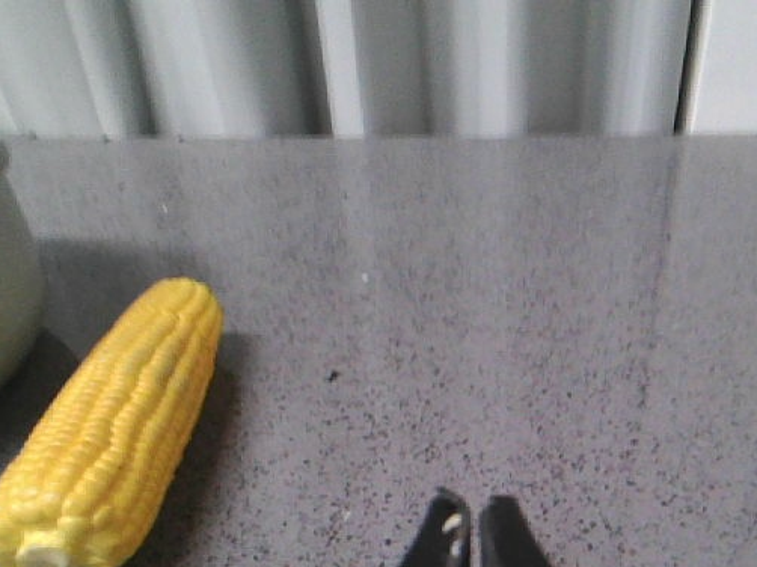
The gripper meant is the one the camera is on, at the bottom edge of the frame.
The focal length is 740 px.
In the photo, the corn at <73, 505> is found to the left of the gripper.
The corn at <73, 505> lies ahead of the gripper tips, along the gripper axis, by 103 mm.
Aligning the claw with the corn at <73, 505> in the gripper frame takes 125 mm to the left and 57 mm down.
